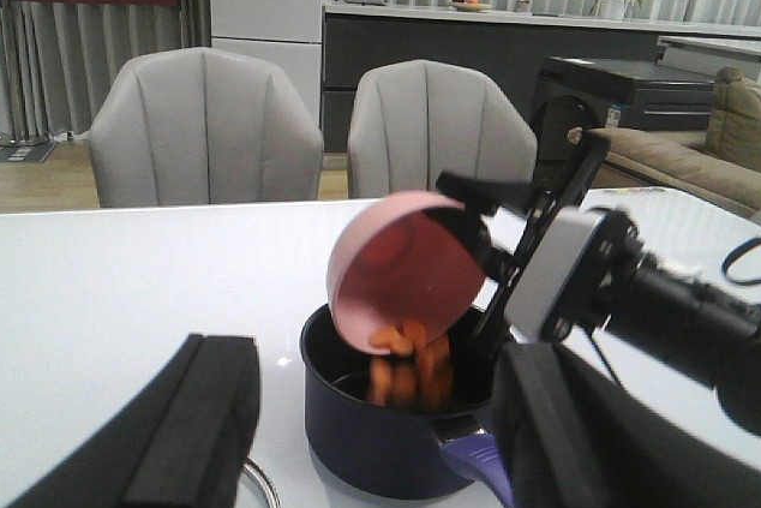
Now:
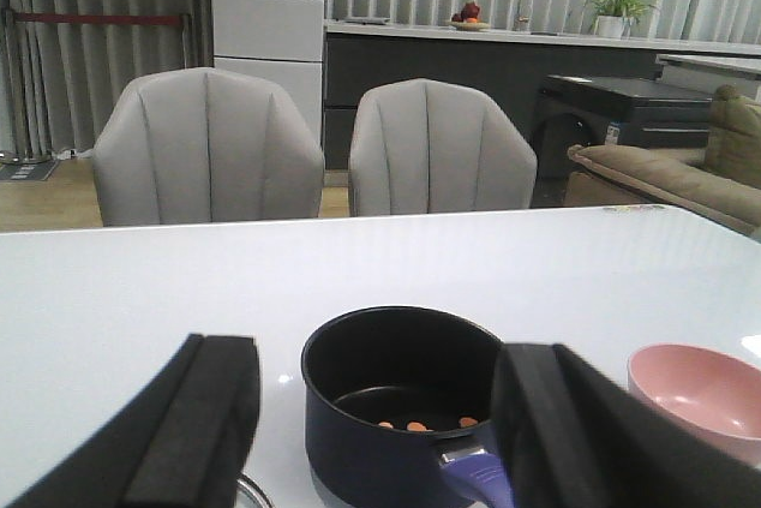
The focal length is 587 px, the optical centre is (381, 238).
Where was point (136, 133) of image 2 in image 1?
[133, 114]
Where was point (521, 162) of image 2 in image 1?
[521, 145]
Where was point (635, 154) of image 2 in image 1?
[636, 137]
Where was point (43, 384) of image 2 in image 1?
[42, 365]
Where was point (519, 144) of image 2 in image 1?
[519, 126]
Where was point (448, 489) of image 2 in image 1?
[447, 469]
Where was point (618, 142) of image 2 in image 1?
[619, 124]
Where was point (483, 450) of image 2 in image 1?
[482, 430]
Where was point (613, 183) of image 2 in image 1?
[614, 166]
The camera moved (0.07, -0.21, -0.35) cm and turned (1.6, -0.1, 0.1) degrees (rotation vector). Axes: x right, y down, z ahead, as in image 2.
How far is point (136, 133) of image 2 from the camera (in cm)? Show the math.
In image 1: (133, 114)
Lens distortion: small
Corrected for the turn = (133, 114) rotated by (-1.6, 0.1, -0.1) degrees = (135, 132)
Disparity in x = 135 − 136 = -1 px, too small to triangulate
Depth ≈ 121.7 cm
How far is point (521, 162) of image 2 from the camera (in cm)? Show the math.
In image 1: (521, 145)
Lens distortion: small
Corrected for the turn = (521, 145) rotated by (-1.6, 0.1, -0.1) degrees = (521, 161)
Disparity in y = 161 − 162 = -1 px, too small to triangulate
Depth ≈ 141.5 cm
